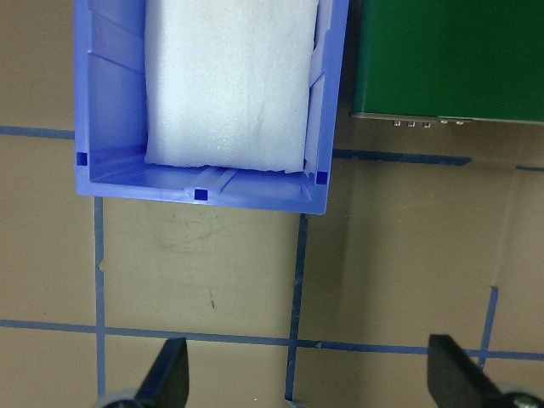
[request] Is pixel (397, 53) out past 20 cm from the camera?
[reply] yes
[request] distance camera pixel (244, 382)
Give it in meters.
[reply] approx. 0.501 m
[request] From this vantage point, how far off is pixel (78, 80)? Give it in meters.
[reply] approx. 0.300 m
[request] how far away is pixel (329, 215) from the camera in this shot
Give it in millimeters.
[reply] approx. 456 mm
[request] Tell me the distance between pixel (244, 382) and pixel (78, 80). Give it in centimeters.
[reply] approx. 39.7 cm
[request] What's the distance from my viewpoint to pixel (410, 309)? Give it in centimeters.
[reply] approx. 48.1 cm
